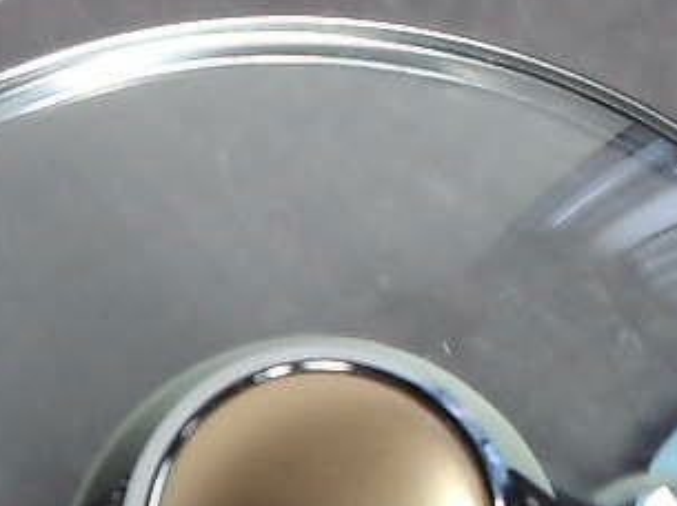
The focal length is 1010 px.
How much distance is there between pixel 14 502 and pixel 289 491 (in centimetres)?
42.5

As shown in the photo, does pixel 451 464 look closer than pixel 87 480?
Yes

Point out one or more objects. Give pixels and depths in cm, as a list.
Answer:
- lid (263, 438): 10.6 cm

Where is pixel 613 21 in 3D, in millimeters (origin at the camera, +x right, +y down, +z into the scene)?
(176, -148, 659)

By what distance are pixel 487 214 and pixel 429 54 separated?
0.36m

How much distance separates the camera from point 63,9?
2.330ft

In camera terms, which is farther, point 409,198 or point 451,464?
point 409,198

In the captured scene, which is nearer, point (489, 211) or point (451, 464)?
point (451, 464)

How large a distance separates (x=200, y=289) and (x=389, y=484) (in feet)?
1.48

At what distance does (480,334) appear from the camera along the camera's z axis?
52.9 cm

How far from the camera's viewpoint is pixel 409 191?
55.5 cm

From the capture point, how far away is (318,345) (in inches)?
4.45

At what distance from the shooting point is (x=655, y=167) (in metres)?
0.19

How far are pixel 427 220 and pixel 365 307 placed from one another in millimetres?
59

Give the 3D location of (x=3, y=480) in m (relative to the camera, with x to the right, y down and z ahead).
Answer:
(-0.166, 0.113, 0.492)

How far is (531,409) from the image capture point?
506 mm

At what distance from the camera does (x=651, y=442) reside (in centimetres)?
48.7

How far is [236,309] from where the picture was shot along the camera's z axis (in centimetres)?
54.3
